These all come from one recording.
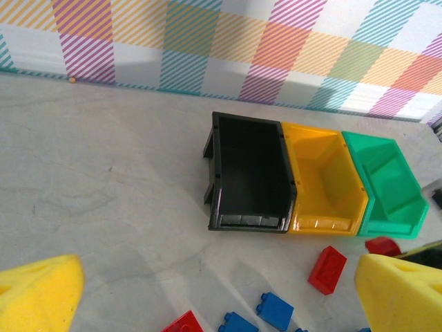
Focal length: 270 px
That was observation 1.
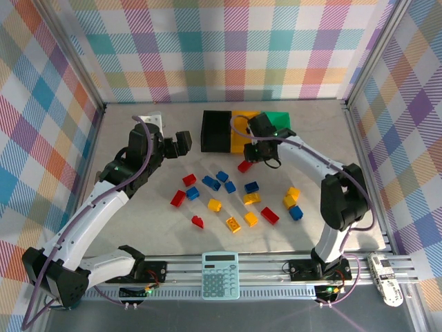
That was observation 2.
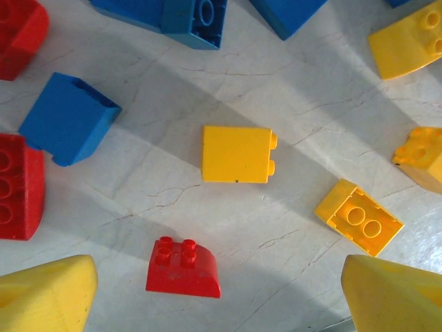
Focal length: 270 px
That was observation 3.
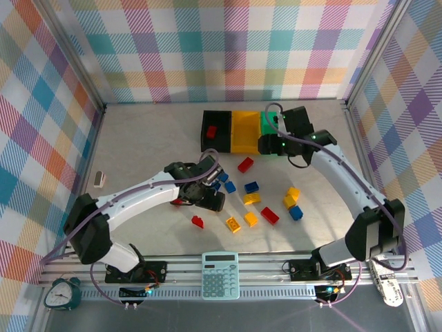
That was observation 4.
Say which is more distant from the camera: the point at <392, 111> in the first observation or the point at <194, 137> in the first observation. point at <392, 111> in the first observation
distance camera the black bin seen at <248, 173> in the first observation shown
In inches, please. 18.9
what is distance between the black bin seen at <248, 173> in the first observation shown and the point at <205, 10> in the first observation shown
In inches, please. 11.2
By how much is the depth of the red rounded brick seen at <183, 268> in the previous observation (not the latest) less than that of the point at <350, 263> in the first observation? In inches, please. 10.5
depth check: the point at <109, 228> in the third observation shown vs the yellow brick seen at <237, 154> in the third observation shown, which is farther point at <109, 228> in the third observation shown
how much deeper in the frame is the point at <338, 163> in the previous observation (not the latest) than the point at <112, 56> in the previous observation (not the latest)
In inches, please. 1.1
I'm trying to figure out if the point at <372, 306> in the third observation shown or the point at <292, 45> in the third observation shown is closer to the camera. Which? point at <372, 306> in the third observation shown
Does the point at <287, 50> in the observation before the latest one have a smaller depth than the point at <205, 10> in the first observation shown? yep
